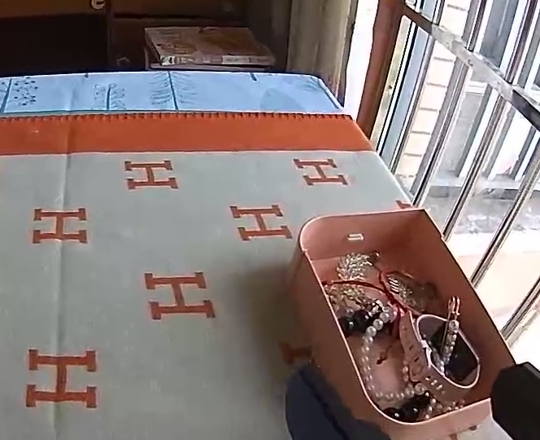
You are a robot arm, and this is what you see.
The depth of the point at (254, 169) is 50 cm.
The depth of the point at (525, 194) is 70 cm.
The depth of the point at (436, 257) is 41 cm.
